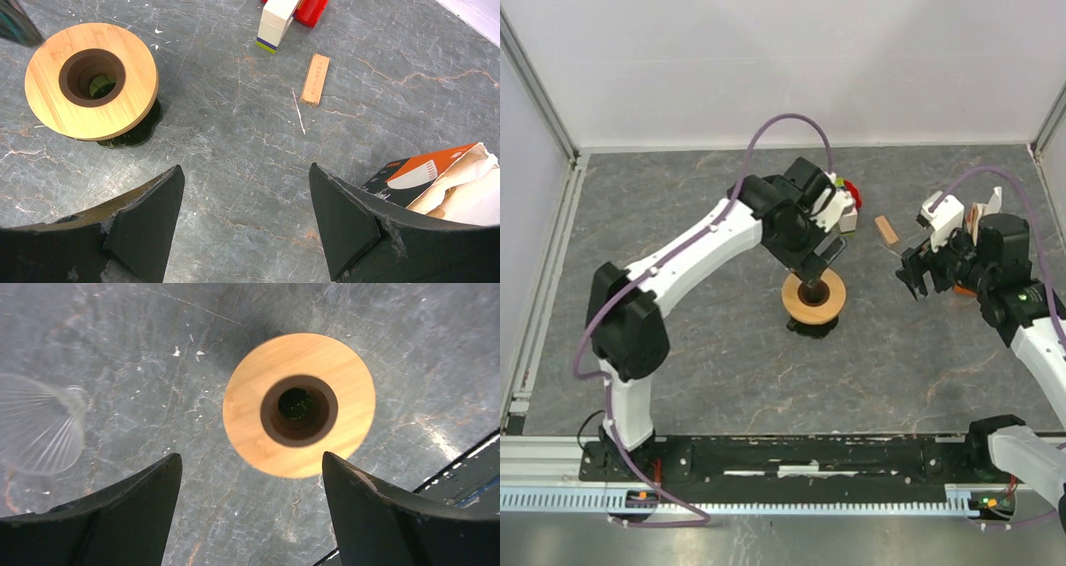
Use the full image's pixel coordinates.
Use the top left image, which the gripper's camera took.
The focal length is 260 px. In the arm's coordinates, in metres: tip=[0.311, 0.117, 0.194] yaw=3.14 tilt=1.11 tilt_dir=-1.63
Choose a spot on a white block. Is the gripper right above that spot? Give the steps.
White block: pixel (277, 21)
Where the gripper would land: (232, 186)
Error right in the picture ~ 0.049 m
Error up in the picture ~ 0.194 m
Picture right, in the arm's axes = (cos(yaw), sin(yaw)) = (cos(3.14), sin(3.14)) = (-1.000, 0.002)
Picture up, in the arm's axes = (-sin(yaw), cos(yaw)) = (-0.002, -1.000)
Move = error right * picture right + error up * picture up = 0.049 * (-1.000, 0.002) + 0.194 * (-0.002, -1.000) = (-0.049, -0.194) m
Target = tip + move = (0.311, 0.117) + (-0.049, -0.194) = (0.262, -0.077) m
Distance to move = sqrt((-0.049)**2 + (-0.194)**2) = 0.200 m
Lined up (within 0.02 m)? 0.200 >= 0.02, so no
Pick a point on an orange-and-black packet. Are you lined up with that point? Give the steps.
Orange-and-black packet: pixel (412, 174)
Where the gripper would land: (232, 186)
Error right in the picture ~ 0.189 m
Error up in the picture ~ 0.009 m
Picture right, in the arm's axes = (cos(yaw), sin(yaw)) = (cos(3.14), sin(3.14)) = (-1.000, 0.002)
Picture up, in the arm's axes = (-sin(yaw), cos(yaw)) = (-0.002, -1.000)
Move = error right * picture right + error up * picture up = 0.189 * (-1.000, 0.002) + 0.009 * (-0.002, -1.000) = (-0.189, -0.009) m
Target = tip + move = (0.311, 0.117) + (-0.189, -0.009) = (0.122, 0.108) m
Distance to move = sqrt((-0.189)**2 + (-0.009)**2) = 0.189 m
Lined up (within 0.02 m)? 0.189 >= 0.02, so no
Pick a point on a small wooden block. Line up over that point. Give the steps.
Small wooden block: pixel (314, 79)
Where the gripper would land: (232, 186)
Error right in the picture ~ 0.113 m
Error up in the picture ~ 0.147 m
Picture right, in the arm's axes = (cos(yaw), sin(yaw)) = (cos(3.14), sin(3.14)) = (-1.000, 0.002)
Picture up, in the arm's axes = (-sin(yaw), cos(yaw)) = (-0.002, -1.000)
Move = error right * picture right + error up * picture up = 0.113 * (-1.000, 0.002) + 0.147 * (-0.002, -1.000) = (-0.113, -0.147) m
Target = tip + move = (0.311, 0.117) + (-0.113, -0.147) = (0.198, -0.030) m
Distance to move = sqrt((-0.113)**2 + (-0.147)**2) = 0.185 m
Lined up before the move (within 0.02 m)? 0.185 >= 0.02, so no
